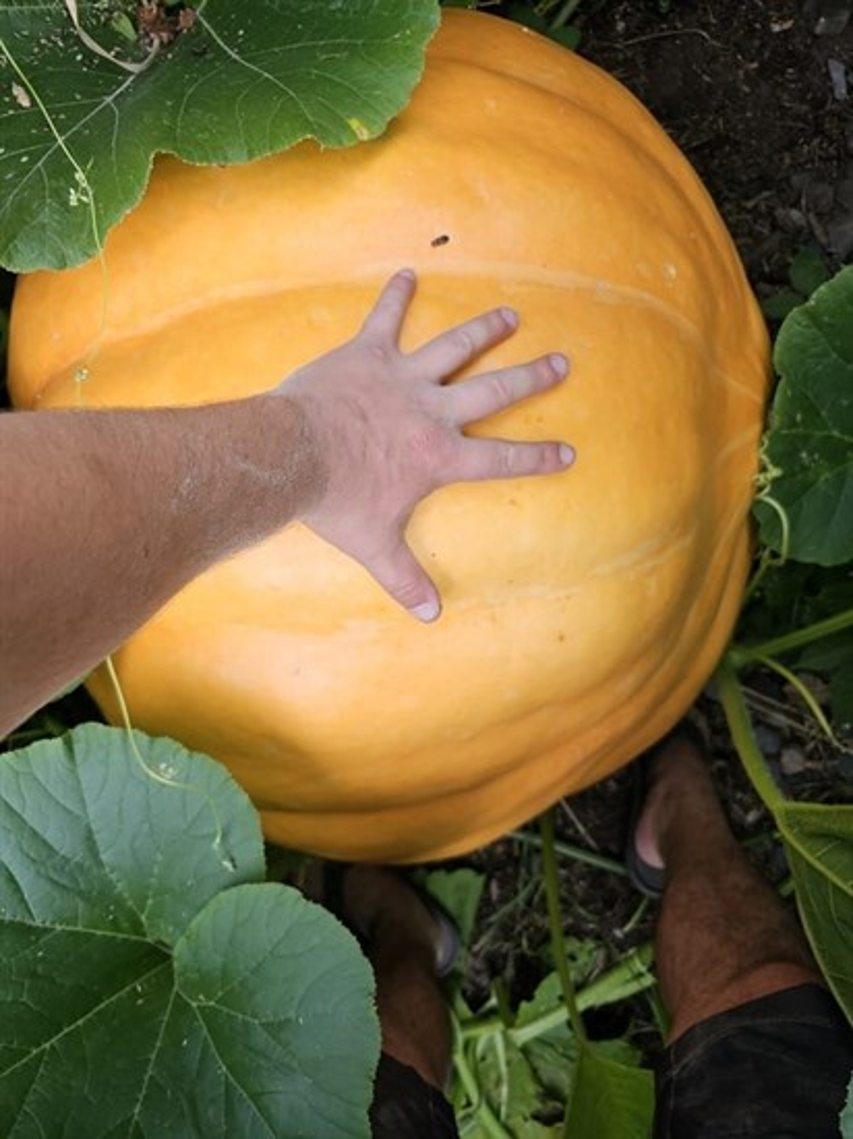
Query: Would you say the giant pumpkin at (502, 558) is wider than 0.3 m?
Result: yes
